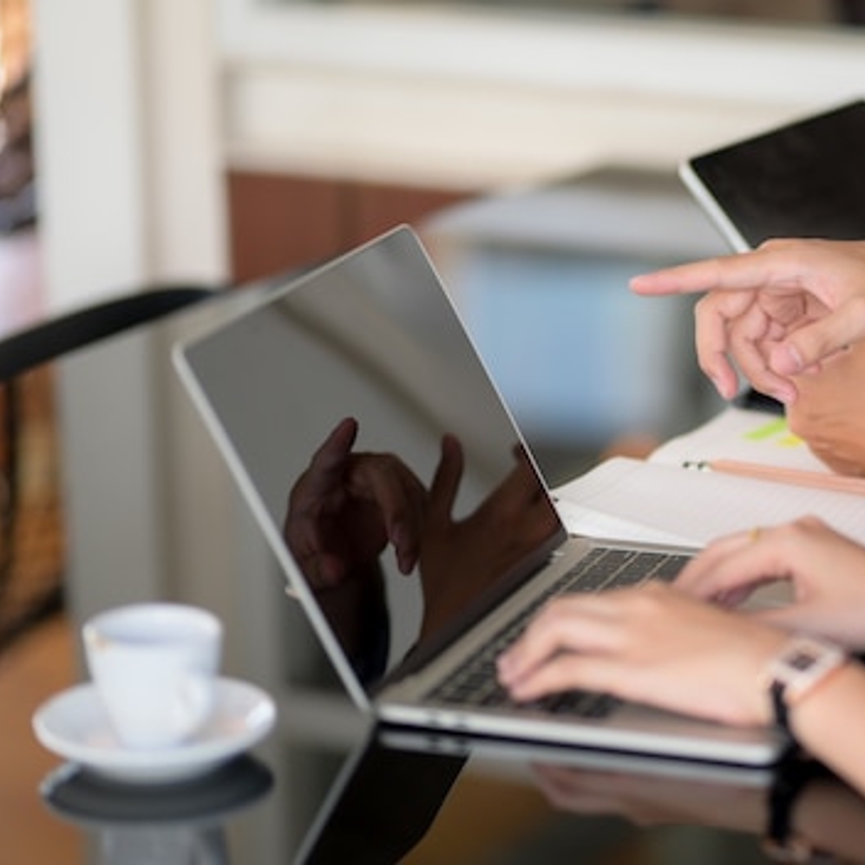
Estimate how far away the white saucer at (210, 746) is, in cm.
171.8
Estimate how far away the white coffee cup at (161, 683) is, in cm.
170.1
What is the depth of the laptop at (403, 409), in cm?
184.2
